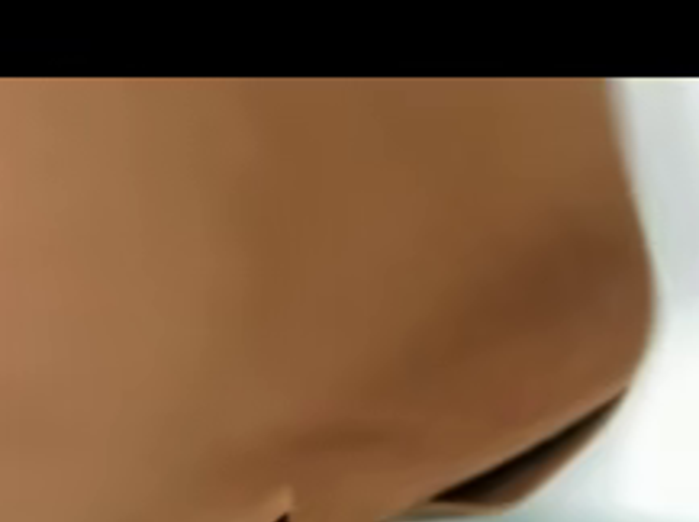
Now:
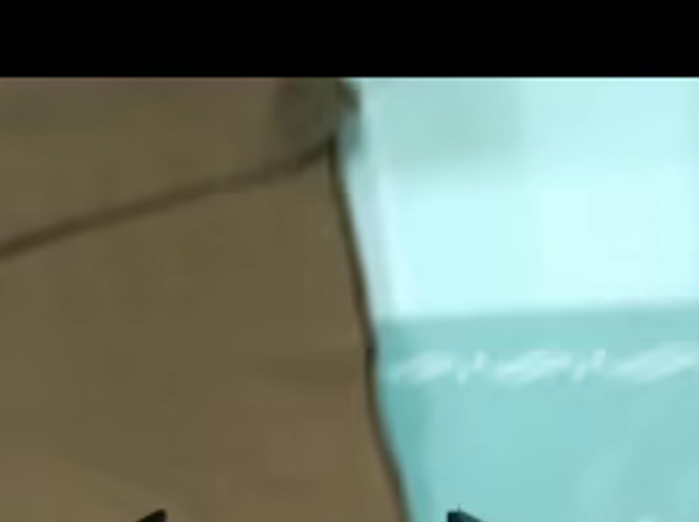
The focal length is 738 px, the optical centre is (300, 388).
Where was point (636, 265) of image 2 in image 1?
out of view
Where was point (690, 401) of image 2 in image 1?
out of view
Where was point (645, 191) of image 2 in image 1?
out of view
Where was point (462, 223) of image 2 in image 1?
out of view
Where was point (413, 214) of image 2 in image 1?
out of view
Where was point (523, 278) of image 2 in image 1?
out of view
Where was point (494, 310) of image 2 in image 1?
out of view
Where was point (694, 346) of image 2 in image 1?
out of view
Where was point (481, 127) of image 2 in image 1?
out of view
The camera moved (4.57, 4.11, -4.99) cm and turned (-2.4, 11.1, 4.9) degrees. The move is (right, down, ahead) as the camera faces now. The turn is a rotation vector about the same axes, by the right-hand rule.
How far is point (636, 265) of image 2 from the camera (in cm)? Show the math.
In image 1: out of view, so can't triangulate
Depth ≈ 22.4 cm
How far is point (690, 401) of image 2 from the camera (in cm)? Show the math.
In image 1: out of view, so can't triangulate
Depth ≈ 23.1 cm
